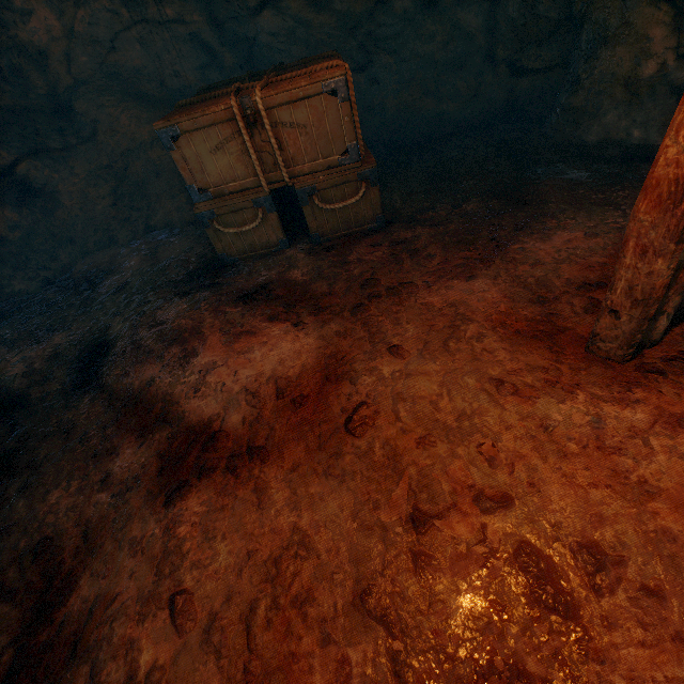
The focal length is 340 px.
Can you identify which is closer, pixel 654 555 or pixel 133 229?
pixel 654 555

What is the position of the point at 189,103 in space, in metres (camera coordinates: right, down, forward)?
(-1.79, -2.80, 4.01)

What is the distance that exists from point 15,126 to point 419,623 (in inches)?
338

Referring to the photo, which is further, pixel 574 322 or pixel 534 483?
pixel 574 322

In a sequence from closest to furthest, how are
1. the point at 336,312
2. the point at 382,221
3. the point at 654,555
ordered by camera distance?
the point at 654,555 < the point at 336,312 < the point at 382,221

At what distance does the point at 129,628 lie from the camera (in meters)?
1.79

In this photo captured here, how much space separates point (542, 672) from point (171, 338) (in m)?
3.65

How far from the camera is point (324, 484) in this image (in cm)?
221

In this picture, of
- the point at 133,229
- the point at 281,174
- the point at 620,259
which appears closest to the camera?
the point at 620,259

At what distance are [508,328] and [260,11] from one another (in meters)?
6.98

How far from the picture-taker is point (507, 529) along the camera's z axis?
5.96 feet

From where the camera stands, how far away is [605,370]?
2.30 metres

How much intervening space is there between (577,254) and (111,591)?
436 cm

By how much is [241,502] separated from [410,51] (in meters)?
7.20

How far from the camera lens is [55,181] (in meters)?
5.94

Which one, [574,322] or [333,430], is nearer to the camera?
[333,430]

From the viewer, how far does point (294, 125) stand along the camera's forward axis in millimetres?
3596

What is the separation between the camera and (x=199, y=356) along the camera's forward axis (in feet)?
10.7

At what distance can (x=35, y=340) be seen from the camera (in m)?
4.36

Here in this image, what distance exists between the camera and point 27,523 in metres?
2.51

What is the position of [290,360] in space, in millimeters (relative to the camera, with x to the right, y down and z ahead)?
(-454, 164, 2998)

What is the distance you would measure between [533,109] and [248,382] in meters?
6.47

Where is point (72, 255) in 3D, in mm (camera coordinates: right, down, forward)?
(-4873, -1554, 6176)
